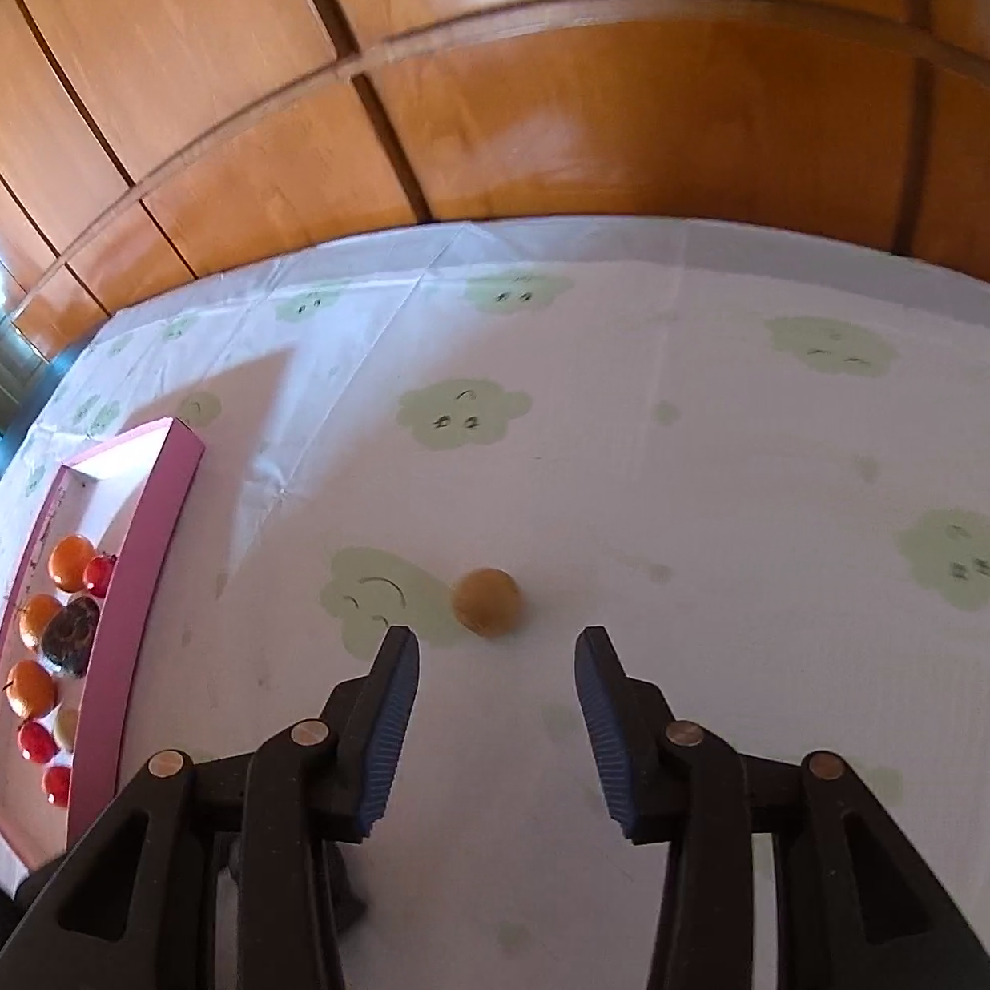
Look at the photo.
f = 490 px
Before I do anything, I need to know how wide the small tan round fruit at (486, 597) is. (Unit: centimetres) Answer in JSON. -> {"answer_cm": 2.4}
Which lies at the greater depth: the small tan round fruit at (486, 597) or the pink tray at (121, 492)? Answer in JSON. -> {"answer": "pink tray"}
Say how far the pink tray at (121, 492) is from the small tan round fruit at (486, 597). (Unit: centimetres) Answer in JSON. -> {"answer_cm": 29.7}
